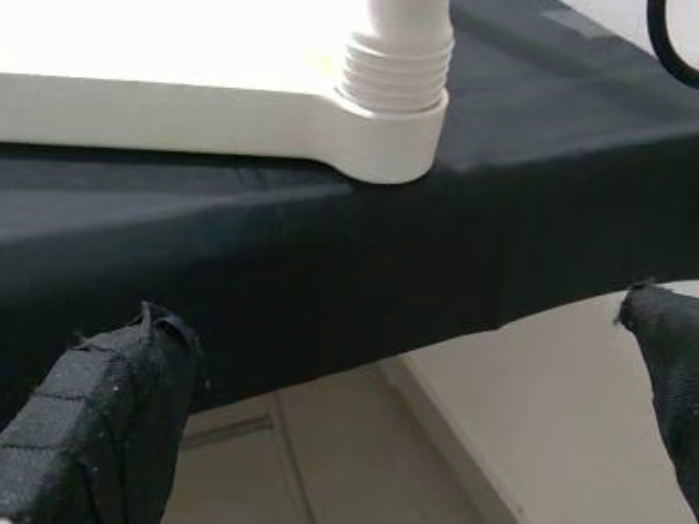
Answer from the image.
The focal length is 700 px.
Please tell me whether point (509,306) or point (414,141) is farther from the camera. point (509,306)
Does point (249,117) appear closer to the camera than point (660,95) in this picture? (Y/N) Y
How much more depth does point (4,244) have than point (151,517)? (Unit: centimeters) about 16.1 cm
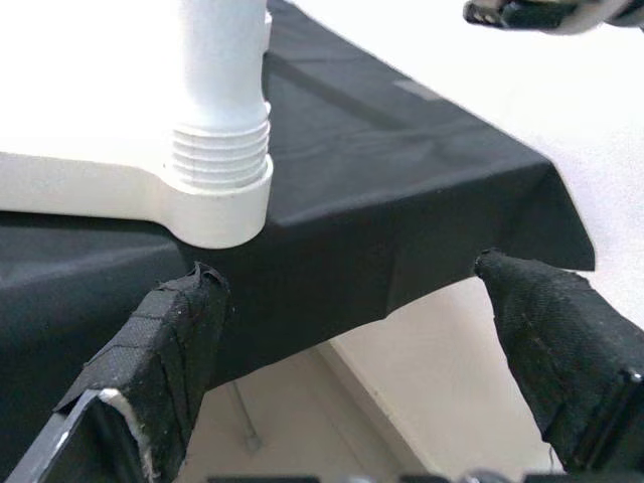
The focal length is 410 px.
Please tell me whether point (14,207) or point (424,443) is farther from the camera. point (424,443)
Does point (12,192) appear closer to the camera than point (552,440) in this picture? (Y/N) N
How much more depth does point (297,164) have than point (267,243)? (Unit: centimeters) about 5.5 cm
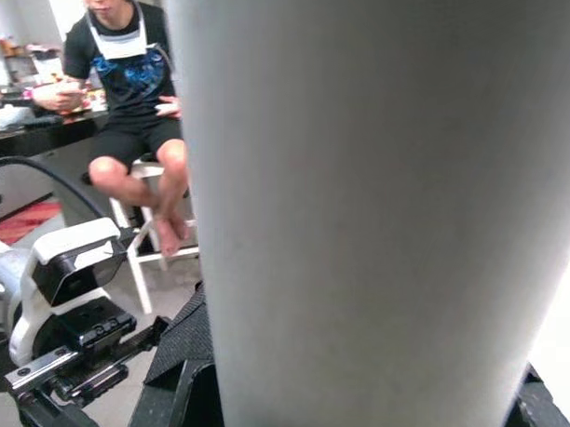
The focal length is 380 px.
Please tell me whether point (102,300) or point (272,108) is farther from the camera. point (102,300)
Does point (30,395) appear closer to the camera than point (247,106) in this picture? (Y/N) N
